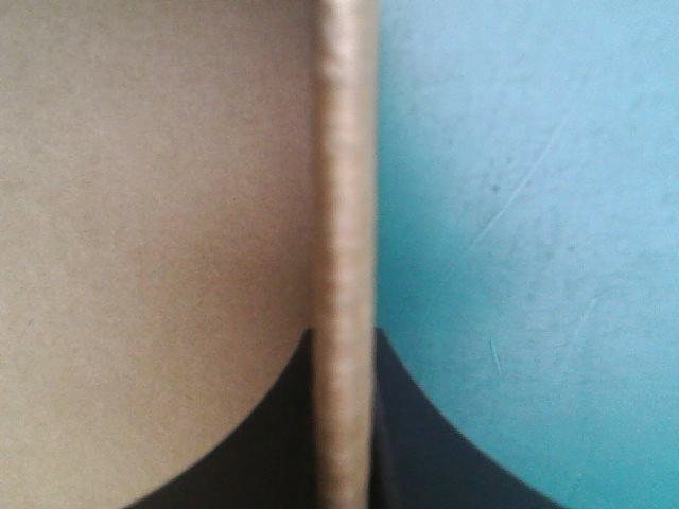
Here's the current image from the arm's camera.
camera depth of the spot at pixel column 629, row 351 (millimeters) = 172
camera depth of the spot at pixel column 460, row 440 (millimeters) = 77
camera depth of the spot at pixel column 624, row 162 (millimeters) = 161
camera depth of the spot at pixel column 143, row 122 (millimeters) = 157
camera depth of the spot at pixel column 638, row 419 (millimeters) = 175
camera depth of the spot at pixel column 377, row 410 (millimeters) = 85
